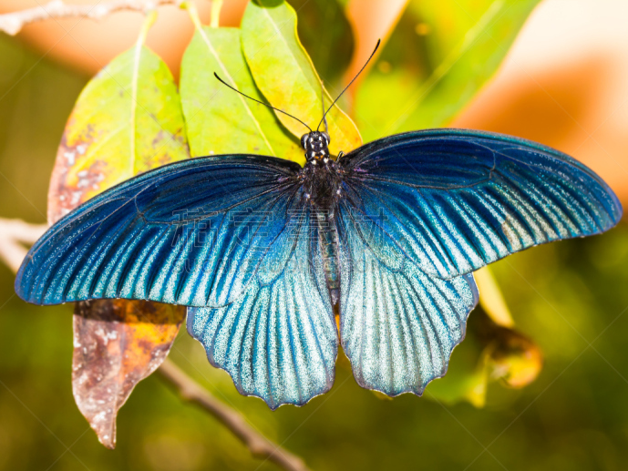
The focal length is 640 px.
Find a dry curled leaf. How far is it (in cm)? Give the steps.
Pixel: (92, 166)
Edge pixels: (107, 446), (147, 20)
Span in the image = sqrt((147 - 107)^2 + (446 - 20)^2) = 428 px
Actual span: about 8.8 cm
Depth = focal length * actual span / span in the image = 640 * 8.8 / 428 = 13.2 cm
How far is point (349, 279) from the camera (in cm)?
13.0
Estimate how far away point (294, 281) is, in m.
0.131
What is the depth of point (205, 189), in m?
0.122
